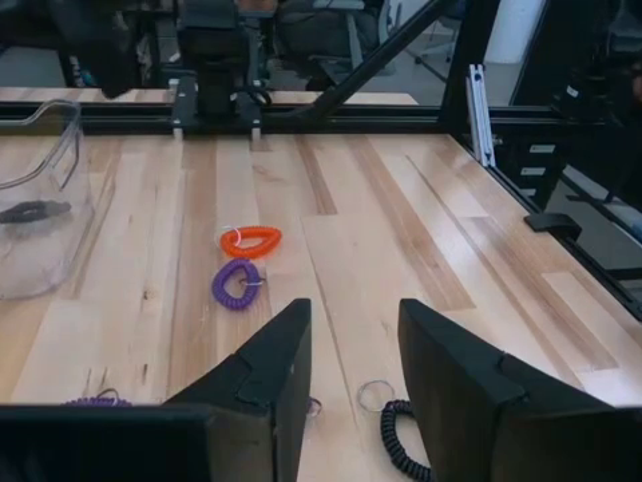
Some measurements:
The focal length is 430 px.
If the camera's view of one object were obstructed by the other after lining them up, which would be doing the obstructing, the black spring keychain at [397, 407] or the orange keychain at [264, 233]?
the black spring keychain
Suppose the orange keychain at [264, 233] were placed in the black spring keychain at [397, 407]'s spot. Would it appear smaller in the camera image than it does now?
no
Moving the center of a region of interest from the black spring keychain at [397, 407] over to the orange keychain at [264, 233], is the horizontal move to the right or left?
left
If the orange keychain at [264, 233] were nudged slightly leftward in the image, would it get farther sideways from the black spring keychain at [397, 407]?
yes
